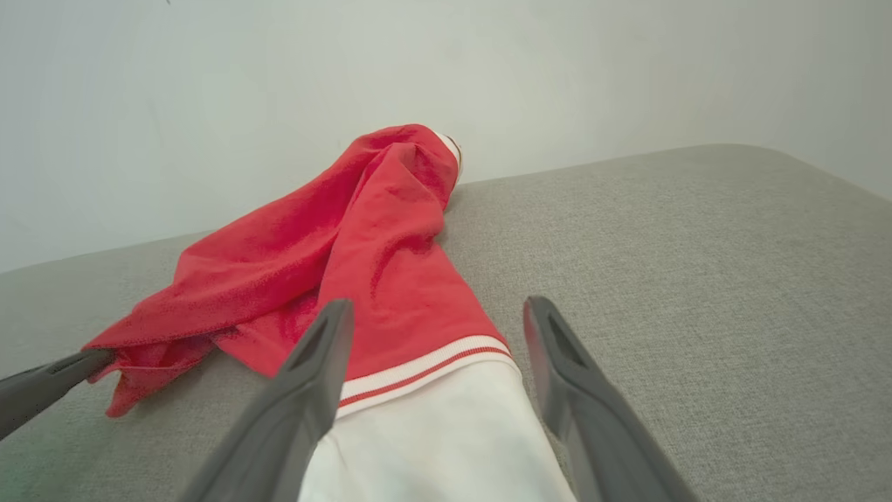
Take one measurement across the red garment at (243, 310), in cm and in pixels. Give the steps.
Physical size: about 20.2 cm
Opposite edges: (117, 353), (438, 246)
Size in the image = sqrt((438 - 117)^2 + (353 - 246)^2) = 338 px
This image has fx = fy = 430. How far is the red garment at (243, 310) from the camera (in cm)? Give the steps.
Depth = focal length * physical size / size in the image = 430 * 20.2 / 338 = 25.7 cm
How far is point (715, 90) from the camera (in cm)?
58.2
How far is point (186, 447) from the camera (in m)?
0.22
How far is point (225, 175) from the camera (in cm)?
63.5
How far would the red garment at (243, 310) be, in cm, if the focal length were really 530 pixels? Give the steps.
Depth = focal length * physical size / size in the image = 530 * 20.2 / 338 = 31.7 cm
